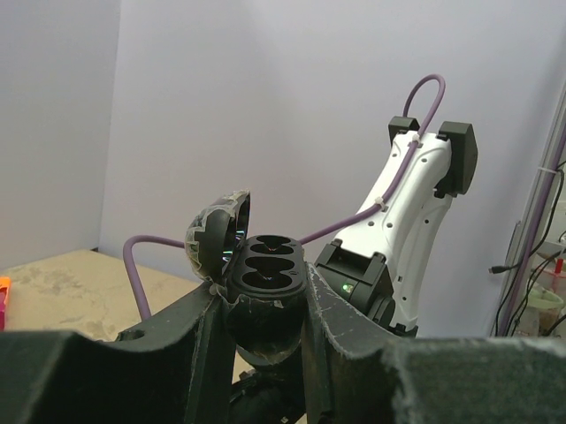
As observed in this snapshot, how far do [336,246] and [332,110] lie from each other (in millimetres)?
508

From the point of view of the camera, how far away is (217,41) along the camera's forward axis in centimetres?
82.1

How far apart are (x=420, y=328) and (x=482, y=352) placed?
2.751 feet

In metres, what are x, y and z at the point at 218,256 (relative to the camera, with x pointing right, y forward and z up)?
(-0.022, 0.107, -0.013)

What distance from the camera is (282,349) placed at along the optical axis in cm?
10.9

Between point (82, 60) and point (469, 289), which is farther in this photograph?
point (82, 60)

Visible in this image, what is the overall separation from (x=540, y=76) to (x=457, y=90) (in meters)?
0.147

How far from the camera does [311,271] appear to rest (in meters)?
0.130

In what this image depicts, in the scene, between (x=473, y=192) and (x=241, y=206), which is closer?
(x=241, y=206)

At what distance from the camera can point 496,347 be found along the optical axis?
33 mm

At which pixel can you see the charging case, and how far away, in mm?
[265,269], 130 mm

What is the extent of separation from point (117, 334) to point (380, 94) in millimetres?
696

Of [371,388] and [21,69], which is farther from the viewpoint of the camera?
[21,69]

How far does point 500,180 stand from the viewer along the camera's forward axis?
0.702 meters

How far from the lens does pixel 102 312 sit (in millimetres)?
643

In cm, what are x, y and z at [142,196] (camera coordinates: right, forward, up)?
(-39.6, 93.2, 5.0)

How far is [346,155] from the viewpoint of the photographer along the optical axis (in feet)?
2.549

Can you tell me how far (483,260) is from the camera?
0.730 meters
